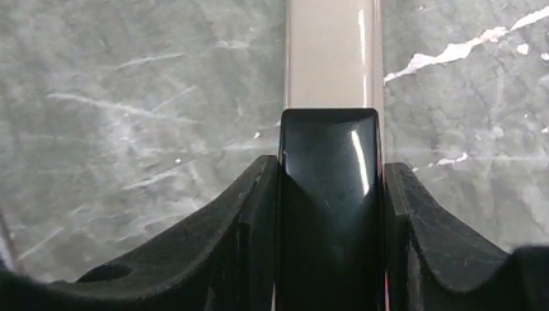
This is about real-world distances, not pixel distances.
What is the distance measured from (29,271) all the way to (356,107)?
0.443ft

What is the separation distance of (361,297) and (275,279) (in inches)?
0.91

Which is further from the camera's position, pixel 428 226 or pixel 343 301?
pixel 343 301

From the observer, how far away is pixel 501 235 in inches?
7.48

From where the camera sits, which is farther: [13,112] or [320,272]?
[13,112]

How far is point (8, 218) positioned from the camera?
210 millimetres

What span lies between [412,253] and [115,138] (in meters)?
0.14

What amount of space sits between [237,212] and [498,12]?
5.24 inches

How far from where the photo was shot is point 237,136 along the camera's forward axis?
20.0 cm

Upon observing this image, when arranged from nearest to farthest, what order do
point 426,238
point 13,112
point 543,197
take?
point 426,238
point 543,197
point 13,112

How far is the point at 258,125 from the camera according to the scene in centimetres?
19.9

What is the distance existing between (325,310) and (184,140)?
90 mm

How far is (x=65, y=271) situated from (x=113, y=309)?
17.4cm

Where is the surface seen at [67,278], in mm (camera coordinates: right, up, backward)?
(-70, -42, -208)

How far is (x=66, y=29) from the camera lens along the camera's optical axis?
0.673ft

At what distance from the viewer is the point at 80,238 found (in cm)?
20.7

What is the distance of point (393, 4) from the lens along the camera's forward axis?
0.19m

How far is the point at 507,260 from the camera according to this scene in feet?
0.11

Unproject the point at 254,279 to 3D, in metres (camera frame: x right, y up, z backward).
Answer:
(-0.003, -0.022, -0.101)

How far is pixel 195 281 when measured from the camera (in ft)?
0.24

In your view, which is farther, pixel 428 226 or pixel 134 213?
pixel 134 213

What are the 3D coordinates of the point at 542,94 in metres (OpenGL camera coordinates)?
(0.096, 0.022, -0.186)

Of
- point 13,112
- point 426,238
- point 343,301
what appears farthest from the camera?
point 13,112
